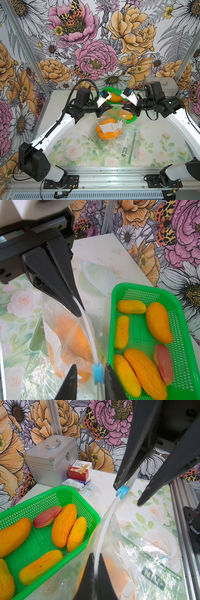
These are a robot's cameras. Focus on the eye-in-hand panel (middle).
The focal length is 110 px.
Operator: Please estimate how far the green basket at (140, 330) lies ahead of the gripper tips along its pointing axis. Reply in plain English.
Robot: 30.6 centimeters in the pointing direction.
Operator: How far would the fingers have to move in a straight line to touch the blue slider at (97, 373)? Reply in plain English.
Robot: About 0.6 centimeters.
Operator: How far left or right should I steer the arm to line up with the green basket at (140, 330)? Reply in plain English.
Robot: Should be 20.1 centimeters right.
